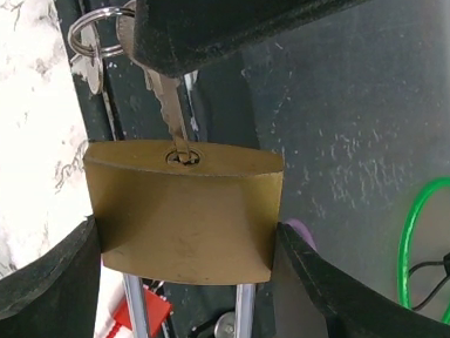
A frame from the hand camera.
<question>How wide is the small oblong brass padlock, so I know how far to open the claw, in cm? Just the number.</question>
<answer>5.5</answer>
<question>Tell me how far into the scene the small oblong brass padlock sits, measured from the camera. (in cm) Just the number.</question>
<answer>13.3</answer>
